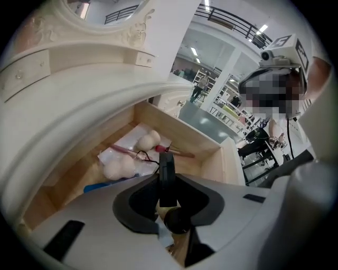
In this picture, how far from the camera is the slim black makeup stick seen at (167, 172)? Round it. 9 centimeters
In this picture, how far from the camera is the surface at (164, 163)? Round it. 10 centimeters
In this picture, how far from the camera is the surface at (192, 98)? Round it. 338 centimeters
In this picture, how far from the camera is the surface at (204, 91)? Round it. 306 centimeters
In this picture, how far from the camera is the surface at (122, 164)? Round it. 13 centimeters
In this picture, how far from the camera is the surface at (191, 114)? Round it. 222 centimeters
